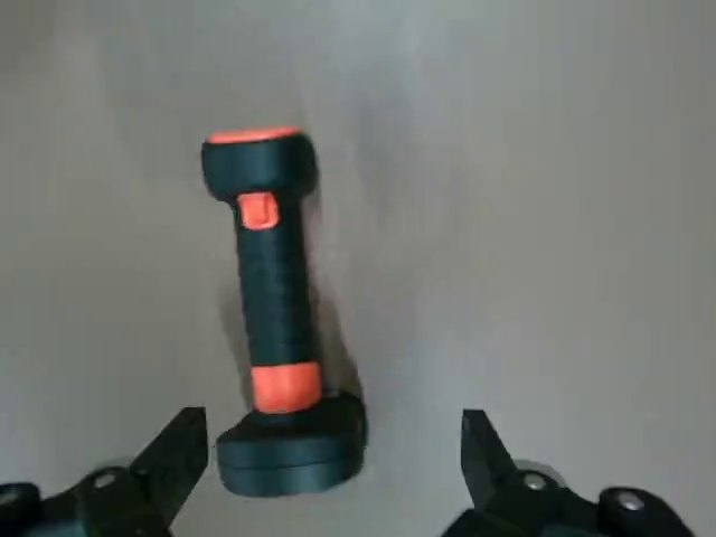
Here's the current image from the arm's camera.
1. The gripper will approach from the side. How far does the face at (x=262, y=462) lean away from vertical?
77 deg
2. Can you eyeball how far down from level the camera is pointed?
79 deg
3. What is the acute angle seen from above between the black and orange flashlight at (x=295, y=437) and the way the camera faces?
2 deg
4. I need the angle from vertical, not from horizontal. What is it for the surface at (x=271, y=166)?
69 deg
